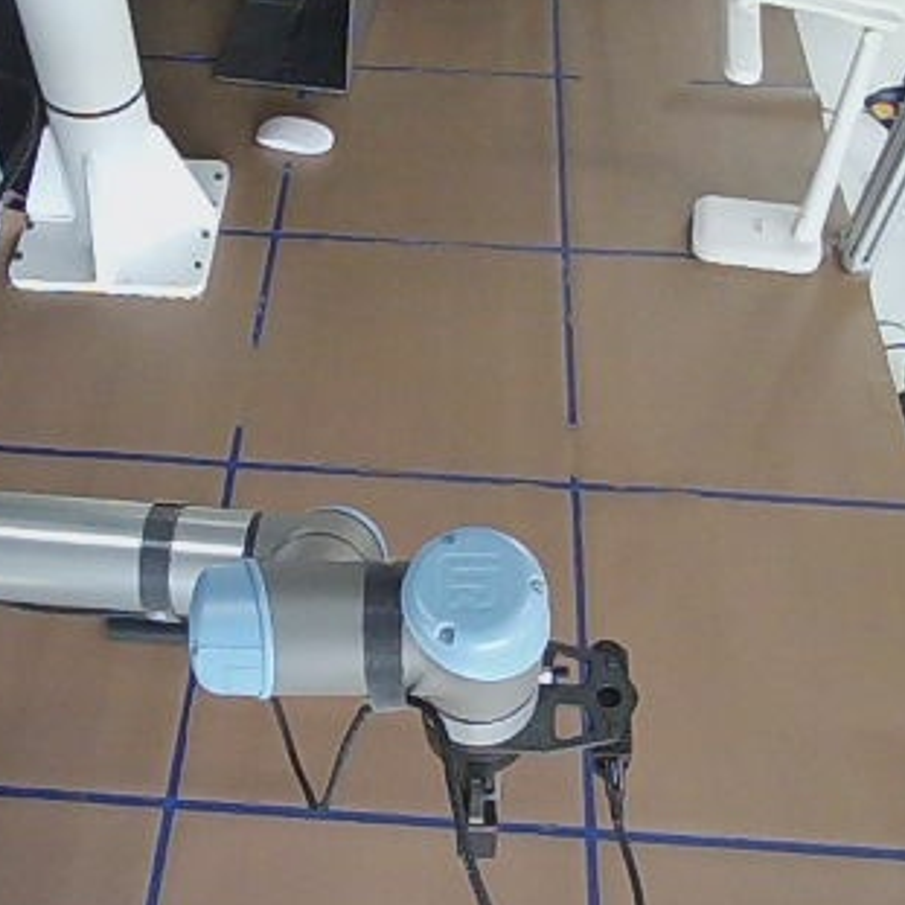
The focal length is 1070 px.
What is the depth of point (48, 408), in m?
1.307
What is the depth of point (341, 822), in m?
1.012
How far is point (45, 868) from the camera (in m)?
0.990
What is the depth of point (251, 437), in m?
1.275
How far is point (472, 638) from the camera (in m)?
0.535
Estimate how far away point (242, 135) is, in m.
1.615
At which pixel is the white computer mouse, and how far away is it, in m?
(292, 135), 1.577 m
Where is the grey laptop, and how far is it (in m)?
(295, 36), 1.747 m
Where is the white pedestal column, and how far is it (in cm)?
(114, 205), 137.8 cm
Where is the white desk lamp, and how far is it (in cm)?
(734, 231), 145.6 cm
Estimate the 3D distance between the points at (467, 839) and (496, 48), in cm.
142.6
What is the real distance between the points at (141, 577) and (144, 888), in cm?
41.3
